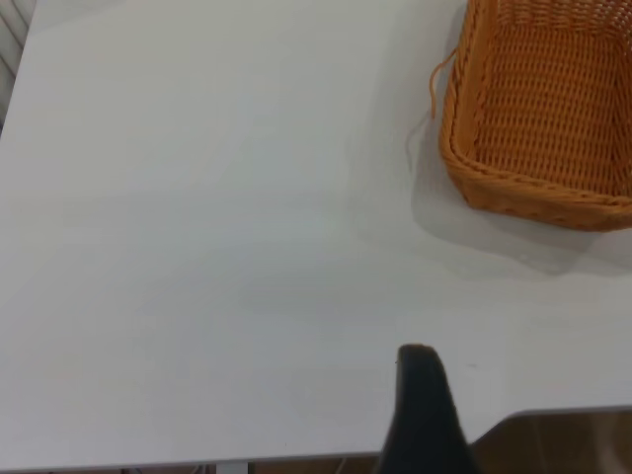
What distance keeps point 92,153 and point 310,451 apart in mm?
344

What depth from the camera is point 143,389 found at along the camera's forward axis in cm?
47.7

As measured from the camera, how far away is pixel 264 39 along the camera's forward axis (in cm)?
64.0

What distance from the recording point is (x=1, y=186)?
22.17 inches

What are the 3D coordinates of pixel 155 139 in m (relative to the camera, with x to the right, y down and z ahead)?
(-0.161, -0.101, 0.584)

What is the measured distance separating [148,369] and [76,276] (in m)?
0.109

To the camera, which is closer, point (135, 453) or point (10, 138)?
point (135, 453)

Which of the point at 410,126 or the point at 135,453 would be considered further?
the point at 410,126

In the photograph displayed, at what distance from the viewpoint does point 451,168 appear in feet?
1.493

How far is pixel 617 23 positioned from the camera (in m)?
0.606

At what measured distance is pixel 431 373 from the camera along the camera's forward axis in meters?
0.110

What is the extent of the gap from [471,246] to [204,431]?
0.883 ft

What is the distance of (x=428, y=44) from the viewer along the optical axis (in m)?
0.634

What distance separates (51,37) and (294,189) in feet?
1.053

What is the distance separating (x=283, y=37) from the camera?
64.2 cm

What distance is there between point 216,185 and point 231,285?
10.3 cm

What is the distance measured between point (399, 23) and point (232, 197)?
0.271 metres

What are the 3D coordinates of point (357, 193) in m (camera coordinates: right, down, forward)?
(0.033, -0.047, 0.556)

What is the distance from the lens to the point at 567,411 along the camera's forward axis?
1.484ft

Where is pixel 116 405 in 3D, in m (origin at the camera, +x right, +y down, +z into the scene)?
(-0.160, 0.125, 0.471)
